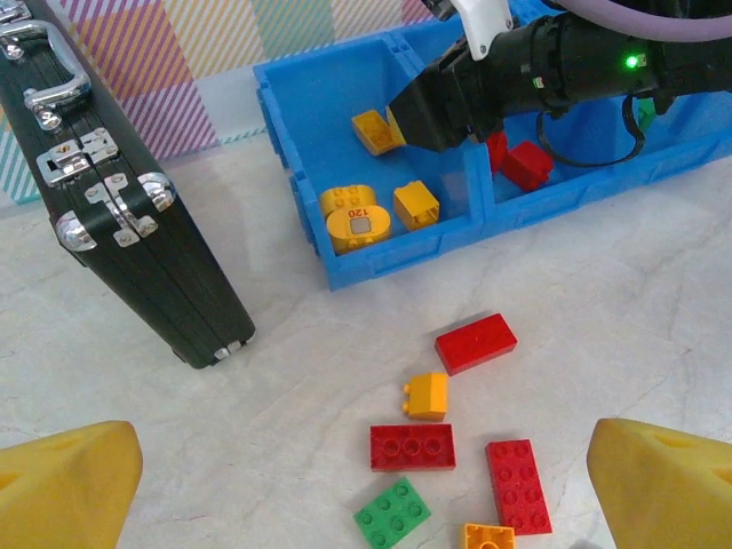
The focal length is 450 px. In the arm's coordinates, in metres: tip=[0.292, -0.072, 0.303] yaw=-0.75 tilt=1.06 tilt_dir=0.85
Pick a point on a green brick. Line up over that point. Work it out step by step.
Green brick: at (397, 511)
Where the gripper would land: (383, 545)
Error right in the picture ≈ 0.011 m
Error up in the picture ≈ 0.019 m
Picture right, in the arm's axes = (cos(yaw), sin(yaw)) = (cos(-0.75), sin(-0.75)) = (0.732, -0.682)
Picture up, in the arm's axes = (-sin(yaw), cos(yaw)) = (0.682, 0.732)
Move = error right × picture right + error up × picture up = 0.011 × (0.732, -0.682) + 0.019 × (0.682, 0.732) = (0.021, 0.006) m
Goal = tip + move = (0.292, -0.072) + (0.021, 0.006) = (0.313, -0.066) m
Length of the move = √(0.021² + 0.006²) = 0.022 m
Lined up before moving (within 0.02 m)? 0.022 ≥ 0.02, so no
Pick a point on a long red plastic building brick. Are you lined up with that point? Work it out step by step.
Long red plastic building brick: at (515, 474)
Where the gripper would land: (383, 545)
Error right in the picture ≈ 0.099 m
Error up in the picture ≈ 0.043 m
Picture right, in the arm's axes = (cos(yaw), sin(yaw)) = (cos(-0.75), sin(-0.75)) = (0.732, -0.682)
Picture up, in the arm's axes = (-sin(yaw), cos(yaw)) = (0.682, 0.732)
Move = error right × picture right + error up × picture up = 0.099 × (0.732, -0.682) + 0.043 × (0.682, 0.732) = (0.102, -0.036) m
Goal = tip + move = (0.292, -0.072) + (0.102, -0.036) = (0.394, -0.108) m
Length of the move = √(0.102² + (-0.036)²) = 0.108 m
Lined up (within 0.02 m)? 0.108 ≥ 0.02, so no
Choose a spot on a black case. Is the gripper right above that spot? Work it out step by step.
Black case: at (118, 214)
Where the gripper would land: (383, 545)
Error right in the picture ≈ -0.133 m
Error up in the picture ≈ 0.137 m
Picture right, in the arm's axes = (cos(yaw), sin(yaw)) = (cos(-0.75), sin(-0.75)) = (0.732, -0.682)
Picture up, in the arm's axes = (-sin(yaw), cos(yaw)) = (0.682, 0.732)
Move = error right × picture right + error up × picture up = -0.133 × (0.732, -0.682) + 0.137 × (0.682, 0.732) = (-0.004, 0.191) m
Goal = tip + move = (0.292, -0.072) + (-0.004, 0.191) = (0.288, 0.119) m
Length of the move = √((-0.004)² + 0.191²) = 0.191 m
Lined up (within 0.02 m)? 0.191 ≥ 0.02, so no
